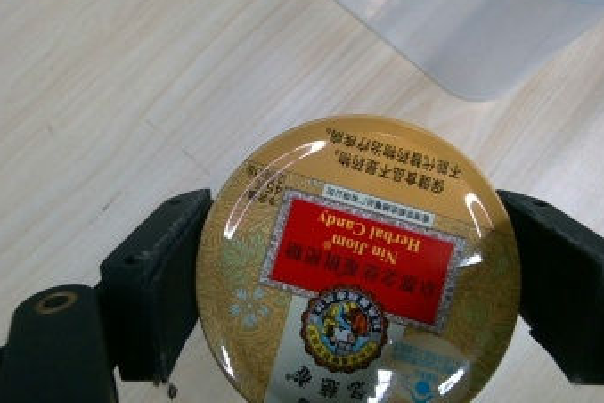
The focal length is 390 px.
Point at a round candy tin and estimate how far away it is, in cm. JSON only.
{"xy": [357, 270], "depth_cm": 7.9}
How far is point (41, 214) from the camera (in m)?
0.193
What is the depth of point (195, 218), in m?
0.085
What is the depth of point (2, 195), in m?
0.194
